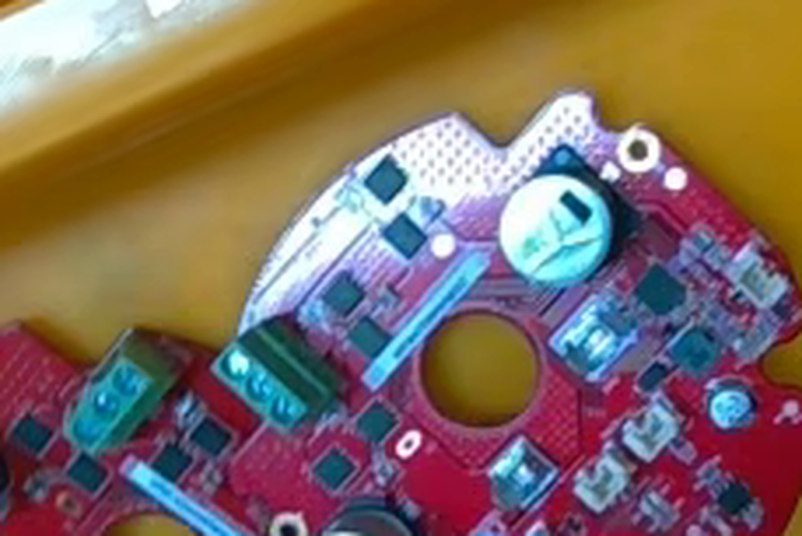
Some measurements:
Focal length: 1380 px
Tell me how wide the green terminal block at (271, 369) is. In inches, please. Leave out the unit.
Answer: 0.6
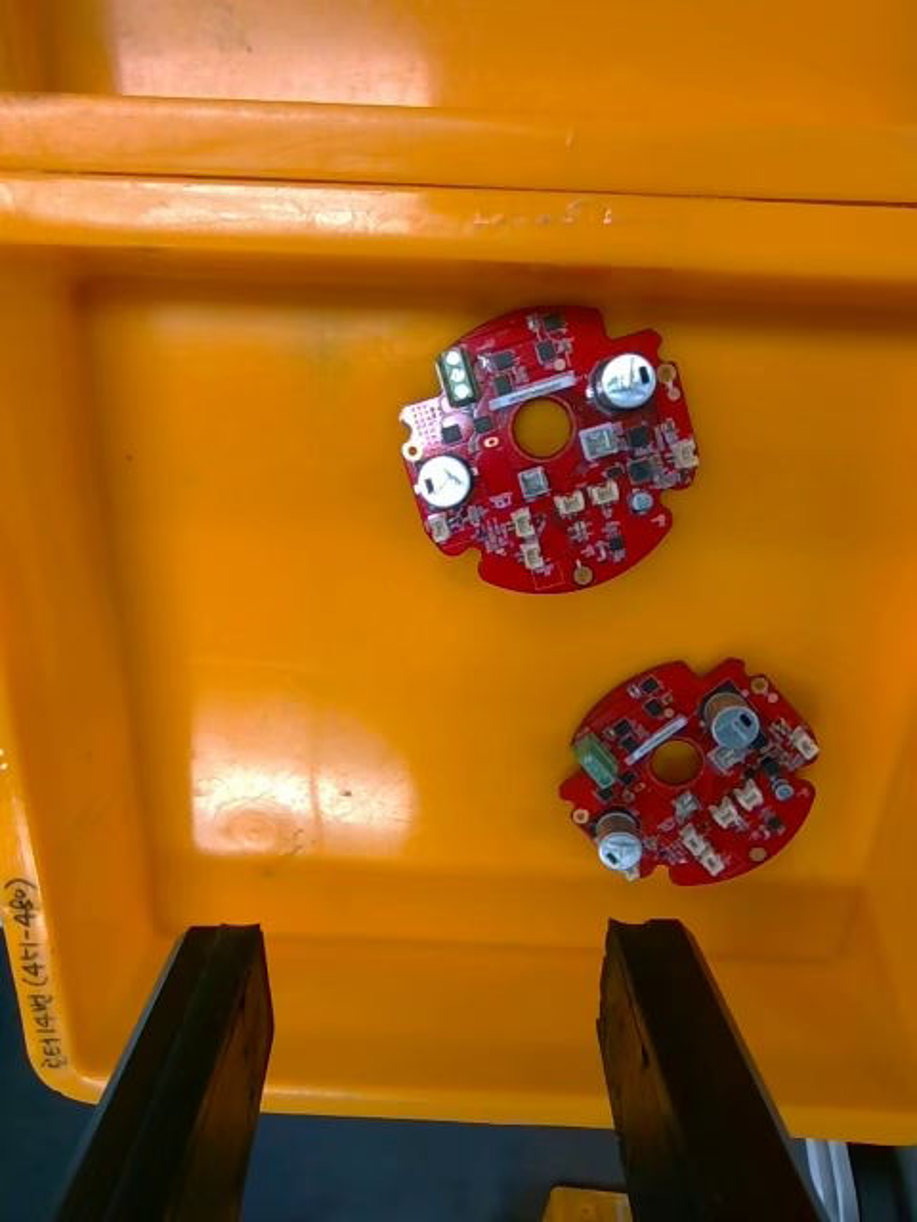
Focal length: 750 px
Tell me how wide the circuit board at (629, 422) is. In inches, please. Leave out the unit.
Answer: 3.6
